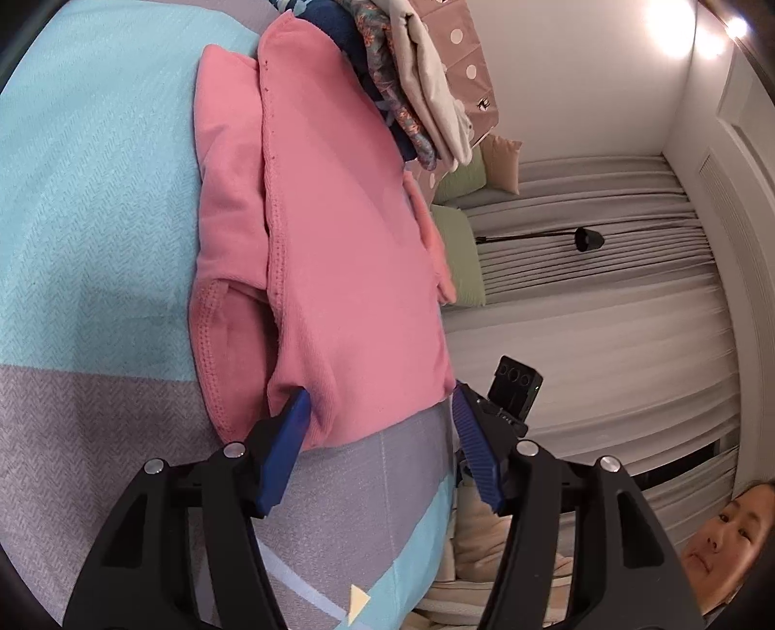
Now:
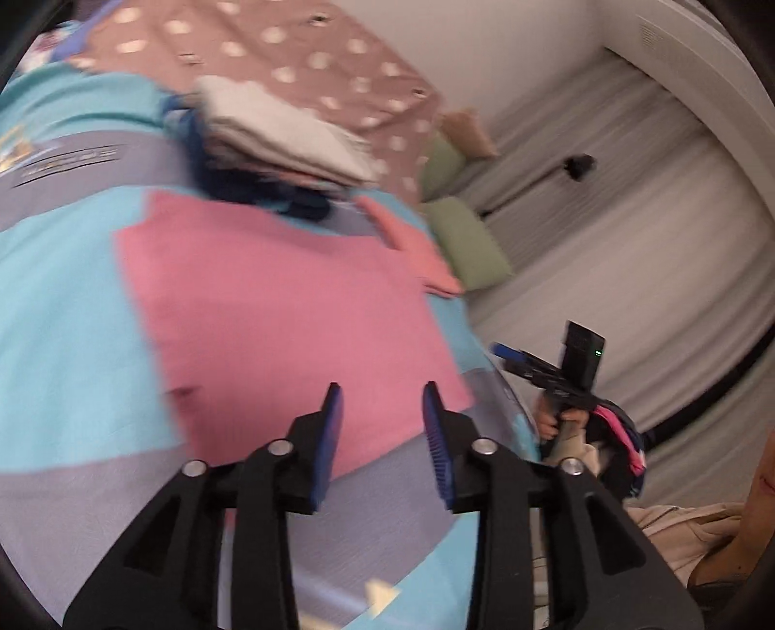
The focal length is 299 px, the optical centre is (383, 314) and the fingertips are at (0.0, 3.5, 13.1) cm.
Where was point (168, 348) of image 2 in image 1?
[236, 211]
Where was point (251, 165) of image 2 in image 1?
[383, 80]
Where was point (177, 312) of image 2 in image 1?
[256, 172]
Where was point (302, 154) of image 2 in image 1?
[432, 101]
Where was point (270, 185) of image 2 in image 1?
[377, 112]
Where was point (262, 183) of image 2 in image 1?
[375, 107]
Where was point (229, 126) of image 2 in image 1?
[409, 30]
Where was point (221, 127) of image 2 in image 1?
[404, 26]
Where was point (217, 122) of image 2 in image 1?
[405, 19]
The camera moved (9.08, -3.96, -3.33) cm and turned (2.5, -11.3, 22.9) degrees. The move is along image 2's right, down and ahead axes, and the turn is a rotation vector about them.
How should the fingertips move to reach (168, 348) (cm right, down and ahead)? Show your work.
In image 1: (236, 211)
Lens distortion: too large to triangulate
Depth: about 16.4 cm
Right of the camera: about -14.7 cm
Down from the camera: about 2.3 cm
Offset = (right, down, depth) - fingertips = (-14.7, 2.3, 16.4) - (0.0, 3.5, 13.1) = (-14.7, -1.2, 3.3) cm
Would the fingertips close on that exact spot? no
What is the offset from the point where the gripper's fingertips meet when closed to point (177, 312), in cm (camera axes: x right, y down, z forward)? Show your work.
In image 1: (256, 172)
Lens distortion: too large to triangulate
Depth: about 18.1 cm
Right of the camera: about -15.1 cm
Down from the camera: about -0.2 cm
Offset = (right, down, depth) - fingertips = (-15.1, -0.2, 18.1) - (0.0, 3.5, 13.1) = (-15.1, -3.7, 5.0) cm
Would the fingertips close on that exact spot? no
